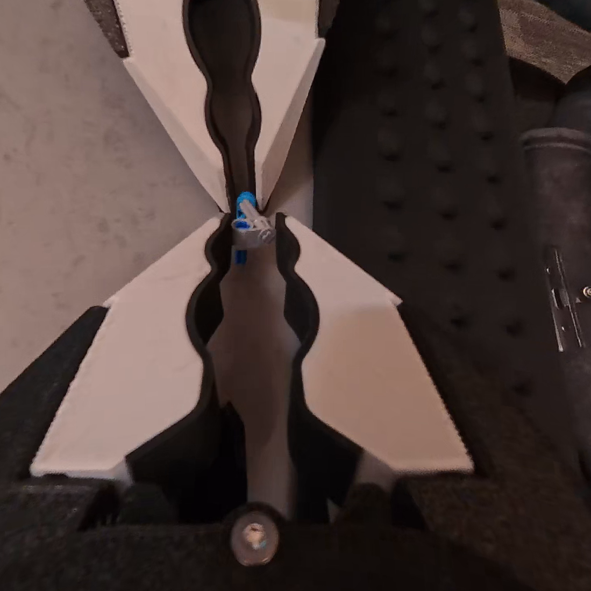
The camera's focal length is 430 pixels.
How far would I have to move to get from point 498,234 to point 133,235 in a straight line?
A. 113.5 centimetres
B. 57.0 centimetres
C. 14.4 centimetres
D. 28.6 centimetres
C.
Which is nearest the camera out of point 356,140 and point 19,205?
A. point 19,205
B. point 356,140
A.
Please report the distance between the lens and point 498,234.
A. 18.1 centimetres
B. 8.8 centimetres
A.
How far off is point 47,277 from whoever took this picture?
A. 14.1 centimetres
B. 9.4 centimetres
A.
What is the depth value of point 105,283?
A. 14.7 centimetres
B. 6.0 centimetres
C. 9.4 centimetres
A.
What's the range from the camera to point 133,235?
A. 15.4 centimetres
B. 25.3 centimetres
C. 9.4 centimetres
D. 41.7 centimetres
A.
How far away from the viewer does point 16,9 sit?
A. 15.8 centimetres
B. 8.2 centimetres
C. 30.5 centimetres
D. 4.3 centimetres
A.
